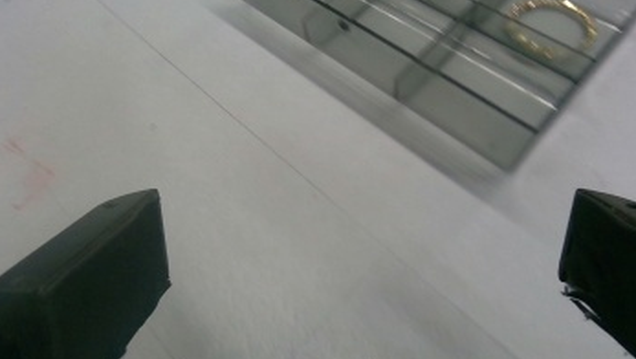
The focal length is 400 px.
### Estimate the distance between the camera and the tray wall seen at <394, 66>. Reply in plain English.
17.5 cm.

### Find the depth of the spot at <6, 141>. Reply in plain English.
22.0 cm, roughly.

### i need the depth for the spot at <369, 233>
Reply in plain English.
The spot at <369, 233> sits about 17.3 cm away.

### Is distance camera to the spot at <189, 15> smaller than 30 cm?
yep

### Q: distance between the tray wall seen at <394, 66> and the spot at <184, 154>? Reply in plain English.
Just about 11.1 cm.

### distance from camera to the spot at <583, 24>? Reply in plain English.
20.4 cm from the camera.

